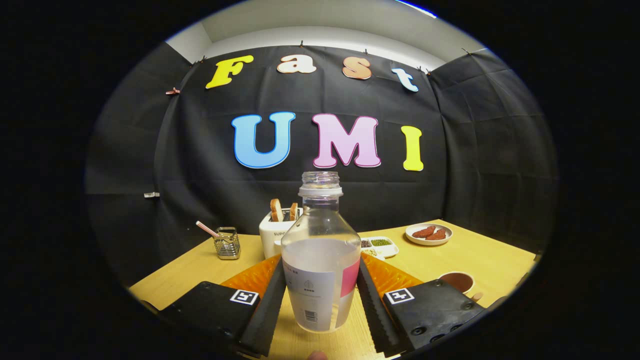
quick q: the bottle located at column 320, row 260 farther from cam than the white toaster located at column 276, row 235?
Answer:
No.
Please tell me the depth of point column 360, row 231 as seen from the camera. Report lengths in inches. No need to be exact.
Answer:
31 inches.
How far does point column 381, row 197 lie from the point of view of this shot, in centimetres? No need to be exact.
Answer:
81 centimetres.
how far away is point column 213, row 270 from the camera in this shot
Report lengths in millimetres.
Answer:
319 millimetres.
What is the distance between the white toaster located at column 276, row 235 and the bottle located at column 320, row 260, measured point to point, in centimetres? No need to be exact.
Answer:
29 centimetres.
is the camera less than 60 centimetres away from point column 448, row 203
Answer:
No.
